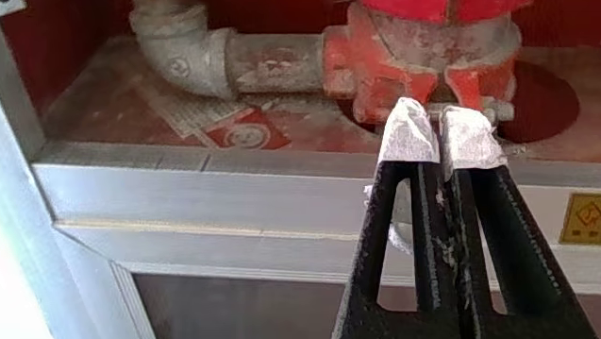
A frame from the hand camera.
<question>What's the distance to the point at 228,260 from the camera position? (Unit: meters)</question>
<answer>0.342 m</answer>
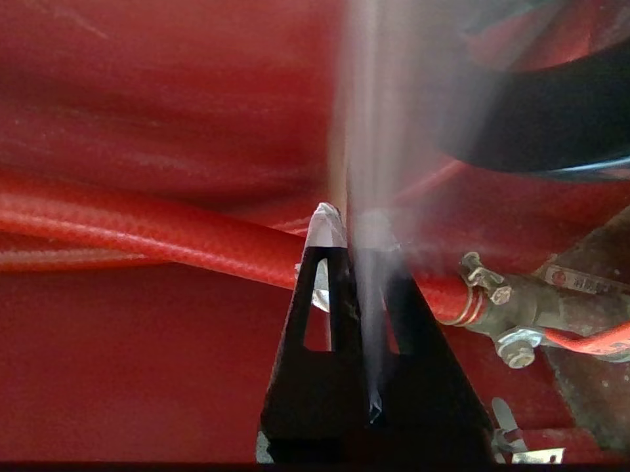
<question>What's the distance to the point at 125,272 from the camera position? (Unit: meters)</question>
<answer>0.228 m</answer>
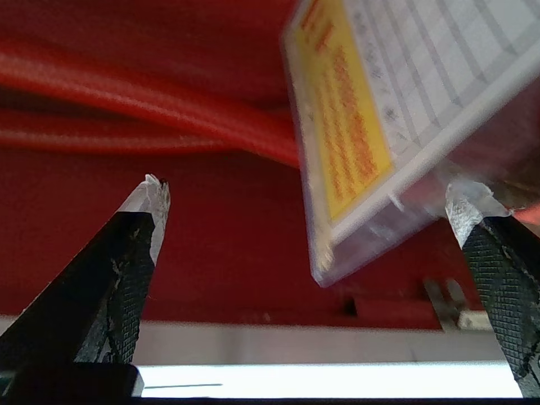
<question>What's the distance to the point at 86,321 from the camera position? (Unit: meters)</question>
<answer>0.066 m</answer>
